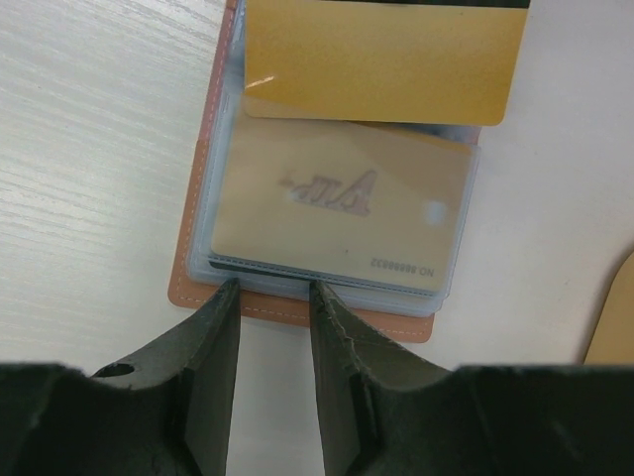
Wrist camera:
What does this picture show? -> A dark two-fingered gripper is over a pale tabletop, near a brown-edged holder with a clear plastic sleeve and gold-coloured cards.
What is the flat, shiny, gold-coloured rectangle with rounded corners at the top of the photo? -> It looks like a gold plastic card.
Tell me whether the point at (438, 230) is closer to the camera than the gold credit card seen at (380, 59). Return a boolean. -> false
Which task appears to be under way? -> The gripper seems to be putting a card into a holder or taking one out.
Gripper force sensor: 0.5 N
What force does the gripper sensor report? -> 0.5 N
